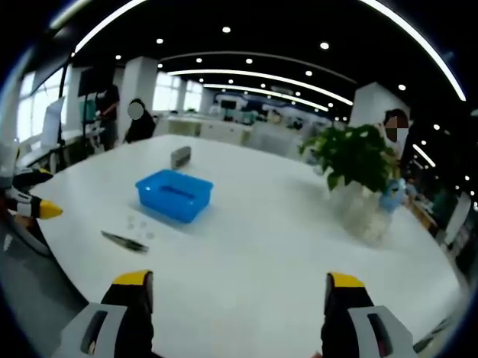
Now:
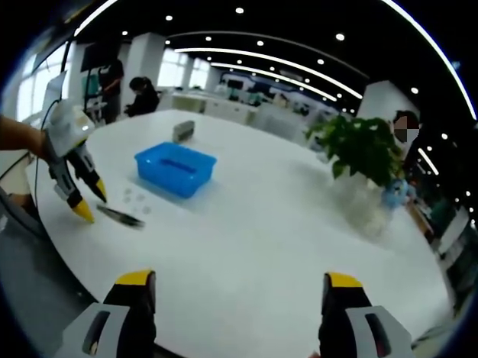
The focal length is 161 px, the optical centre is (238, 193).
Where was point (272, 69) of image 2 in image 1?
[263, 85]
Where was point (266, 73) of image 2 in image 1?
[258, 91]
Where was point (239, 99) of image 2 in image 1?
[233, 119]
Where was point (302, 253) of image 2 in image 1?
[301, 267]
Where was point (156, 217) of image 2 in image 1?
[160, 242]
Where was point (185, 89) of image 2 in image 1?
[180, 112]
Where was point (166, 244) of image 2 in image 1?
[170, 267]
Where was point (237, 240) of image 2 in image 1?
[237, 259]
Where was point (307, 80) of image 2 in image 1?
[298, 93]
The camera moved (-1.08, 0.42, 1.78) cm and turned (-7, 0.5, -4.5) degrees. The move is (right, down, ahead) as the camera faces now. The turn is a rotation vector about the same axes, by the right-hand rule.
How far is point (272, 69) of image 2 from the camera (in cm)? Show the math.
Same point in image 1: (263, 85)
Lens distortion: too large to triangulate
Depth: about 415.6 cm
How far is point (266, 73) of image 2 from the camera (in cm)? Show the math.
Same point in image 1: (258, 91)
Lens distortion: too large to triangulate
Depth: about 429.2 cm
